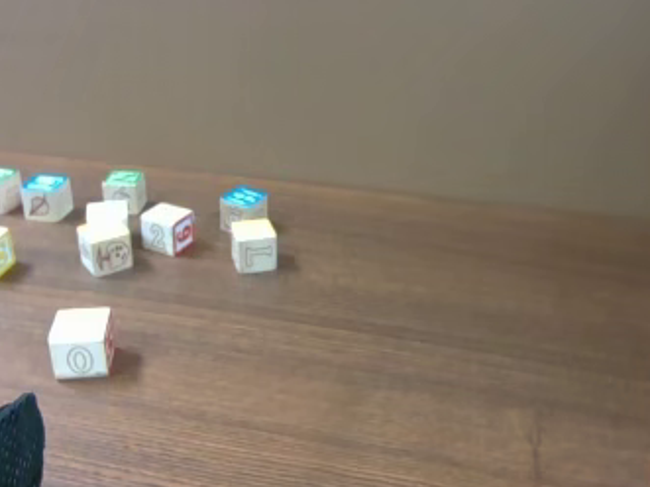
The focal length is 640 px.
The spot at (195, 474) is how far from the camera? around 12.8 in
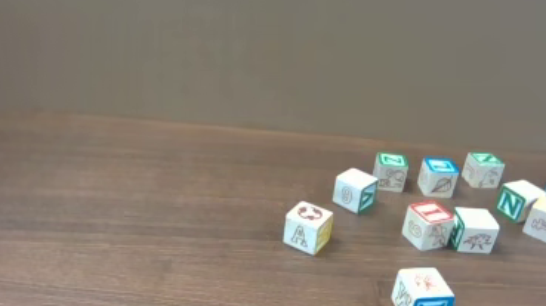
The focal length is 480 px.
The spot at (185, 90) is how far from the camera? around 24.4 in
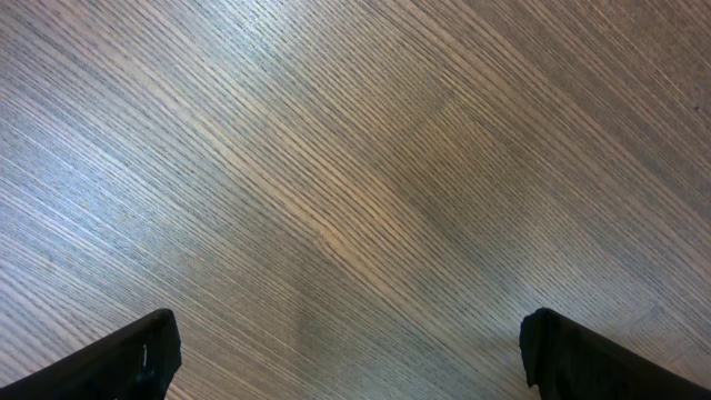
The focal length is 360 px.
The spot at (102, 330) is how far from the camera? around 7.8 in
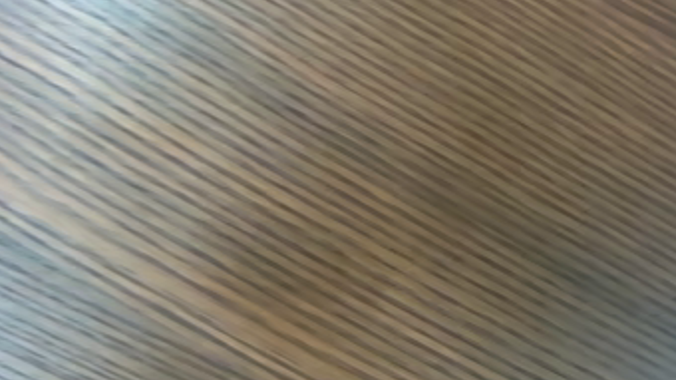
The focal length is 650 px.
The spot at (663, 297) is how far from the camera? around 5.4 in
